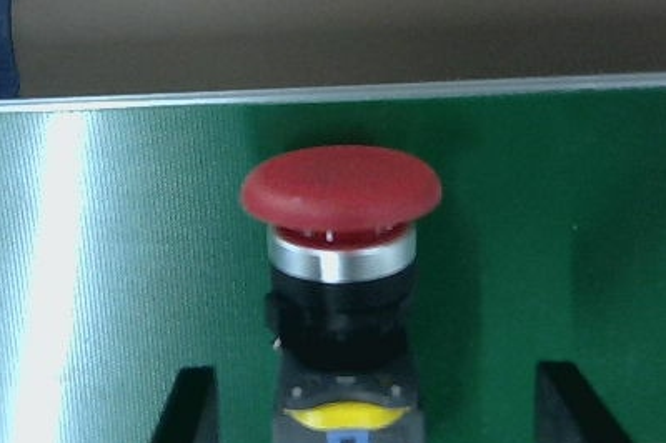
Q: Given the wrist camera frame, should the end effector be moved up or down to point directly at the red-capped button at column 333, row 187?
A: up
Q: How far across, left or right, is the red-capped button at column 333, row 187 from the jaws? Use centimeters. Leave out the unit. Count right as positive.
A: -0.8
